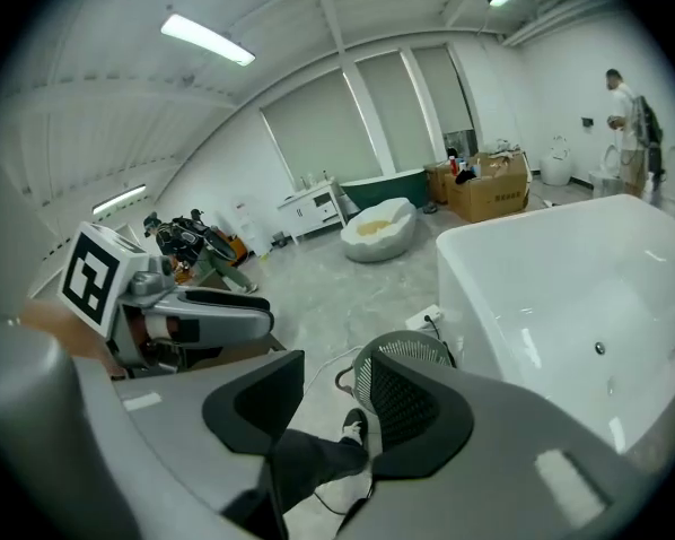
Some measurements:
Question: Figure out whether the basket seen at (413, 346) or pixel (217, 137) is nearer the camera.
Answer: The basket seen at (413, 346)

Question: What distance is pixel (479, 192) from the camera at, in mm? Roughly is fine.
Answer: 1275 millimeters

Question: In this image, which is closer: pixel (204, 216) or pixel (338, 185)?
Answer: Pixel (338, 185)

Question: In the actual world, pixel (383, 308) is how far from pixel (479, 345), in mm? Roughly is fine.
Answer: 838 millimeters

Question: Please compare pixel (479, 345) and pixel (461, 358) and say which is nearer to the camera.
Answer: Pixel (479, 345)

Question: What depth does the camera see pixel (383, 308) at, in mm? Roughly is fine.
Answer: 1110 millimeters

